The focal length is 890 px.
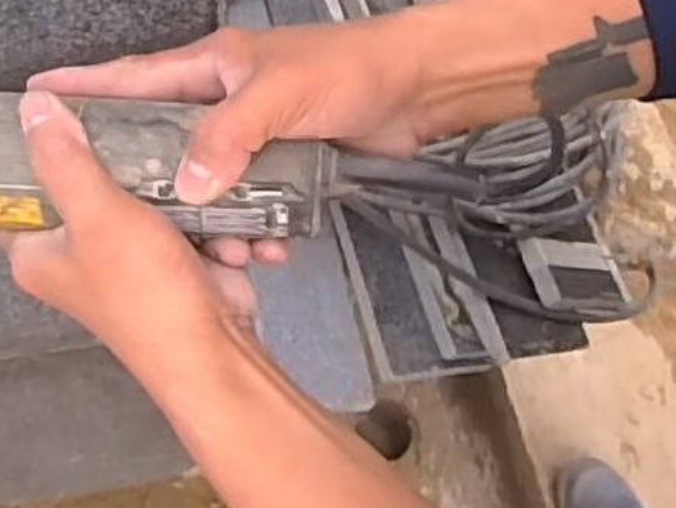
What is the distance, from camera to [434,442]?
155.3 centimetres

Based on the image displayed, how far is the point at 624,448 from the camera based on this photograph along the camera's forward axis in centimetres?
139.6

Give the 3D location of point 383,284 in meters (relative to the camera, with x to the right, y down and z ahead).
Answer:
(0.035, 0.023, 0.743)

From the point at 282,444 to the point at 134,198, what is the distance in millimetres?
103

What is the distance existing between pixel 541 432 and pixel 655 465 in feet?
0.52

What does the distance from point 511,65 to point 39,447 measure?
85.7 centimetres

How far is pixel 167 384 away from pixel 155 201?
2.70 inches

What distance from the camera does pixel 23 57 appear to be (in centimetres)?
38.4

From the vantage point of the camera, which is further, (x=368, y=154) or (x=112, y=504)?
(x=112, y=504)

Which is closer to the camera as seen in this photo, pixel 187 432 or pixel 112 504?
pixel 187 432

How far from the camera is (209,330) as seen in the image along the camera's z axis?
33.4 centimetres

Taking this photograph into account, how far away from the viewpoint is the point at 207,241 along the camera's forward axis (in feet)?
1.20

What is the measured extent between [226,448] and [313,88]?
132 mm

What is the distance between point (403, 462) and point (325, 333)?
3.034 ft

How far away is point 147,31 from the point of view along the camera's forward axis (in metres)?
0.39

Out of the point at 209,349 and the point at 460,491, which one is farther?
the point at 460,491

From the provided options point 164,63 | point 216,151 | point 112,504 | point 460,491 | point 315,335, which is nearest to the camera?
point 216,151

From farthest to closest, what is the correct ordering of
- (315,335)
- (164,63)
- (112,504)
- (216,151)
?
(112,504) → (315,335) → (164,63) → (216,151)

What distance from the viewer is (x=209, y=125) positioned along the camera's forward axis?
319 mm

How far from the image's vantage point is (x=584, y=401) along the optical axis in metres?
1.43

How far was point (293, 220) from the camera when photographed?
35.1 cm

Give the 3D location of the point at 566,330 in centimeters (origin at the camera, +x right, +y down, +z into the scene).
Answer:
(18.0, 5.8, 75.7)

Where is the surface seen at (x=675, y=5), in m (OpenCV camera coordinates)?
(0.133, -0.100, 0.363)
